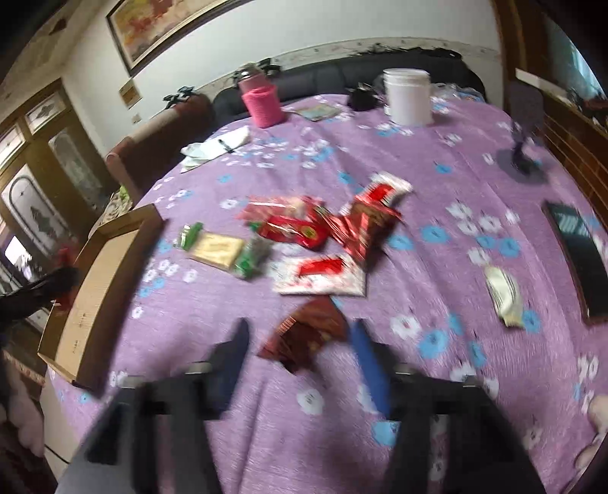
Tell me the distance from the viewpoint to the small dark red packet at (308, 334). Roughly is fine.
15 cm
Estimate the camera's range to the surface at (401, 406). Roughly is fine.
6 cm
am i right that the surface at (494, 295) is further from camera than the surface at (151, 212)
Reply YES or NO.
NO
